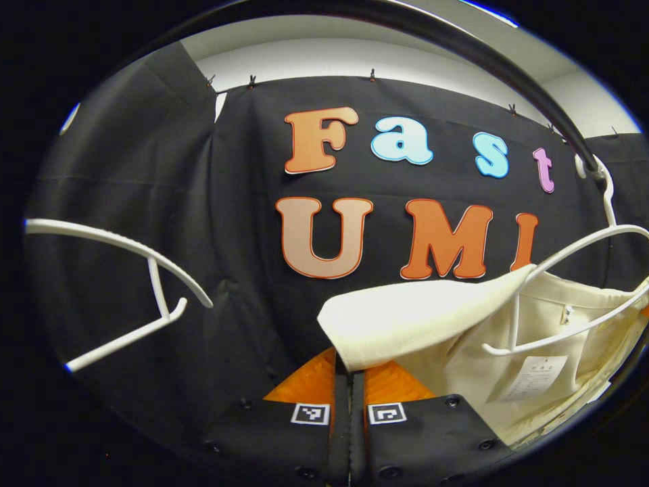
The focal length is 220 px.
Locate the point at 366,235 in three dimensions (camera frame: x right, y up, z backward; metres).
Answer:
(0.140, 0.033, -0.722)

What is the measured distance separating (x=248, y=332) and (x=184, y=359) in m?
0.344

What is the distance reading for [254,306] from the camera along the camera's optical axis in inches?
33.15

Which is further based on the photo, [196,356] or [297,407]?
[196,356]

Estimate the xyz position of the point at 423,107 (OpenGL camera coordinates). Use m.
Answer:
(0.404, 0.678, -0.684)

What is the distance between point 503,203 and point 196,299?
1252mm

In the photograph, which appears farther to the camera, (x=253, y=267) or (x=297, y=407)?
(x=253, y=267)

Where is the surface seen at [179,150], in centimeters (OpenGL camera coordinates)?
(-55.1, 38.7, -59.5)

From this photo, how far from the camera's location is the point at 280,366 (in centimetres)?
89.4

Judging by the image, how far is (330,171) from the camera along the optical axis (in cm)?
72.9

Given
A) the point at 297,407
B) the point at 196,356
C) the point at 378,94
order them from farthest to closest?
the point at 378,94
the point at 196,356
the point at 297,407

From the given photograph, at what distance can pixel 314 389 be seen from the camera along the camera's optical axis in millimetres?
80

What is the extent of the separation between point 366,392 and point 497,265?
0.894 meters

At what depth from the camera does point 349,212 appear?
72.0 cm

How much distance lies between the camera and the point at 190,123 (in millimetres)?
616

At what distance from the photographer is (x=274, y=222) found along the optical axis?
79.0 centimetres

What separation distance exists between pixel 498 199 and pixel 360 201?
22.70 inches

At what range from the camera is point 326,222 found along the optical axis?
744mm

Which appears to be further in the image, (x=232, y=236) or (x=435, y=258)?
(x=232, y=236)

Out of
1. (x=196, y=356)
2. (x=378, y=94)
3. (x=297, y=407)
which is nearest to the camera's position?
(x=297, y=407)

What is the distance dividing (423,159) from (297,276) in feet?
2.268

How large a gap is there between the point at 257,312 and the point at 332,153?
778 mm

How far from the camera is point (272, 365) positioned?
0.877 meters
